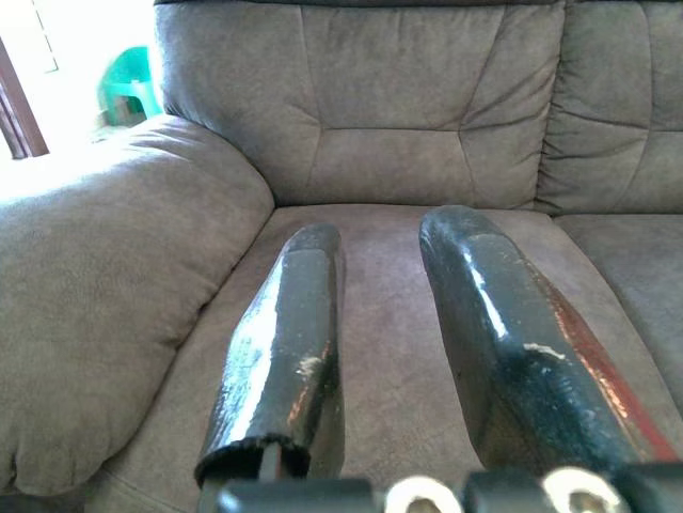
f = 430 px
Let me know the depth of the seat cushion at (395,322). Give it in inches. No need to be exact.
around 17 in

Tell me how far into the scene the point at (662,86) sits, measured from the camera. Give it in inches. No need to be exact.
around 25 in

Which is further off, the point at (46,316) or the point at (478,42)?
the point at (478,42)

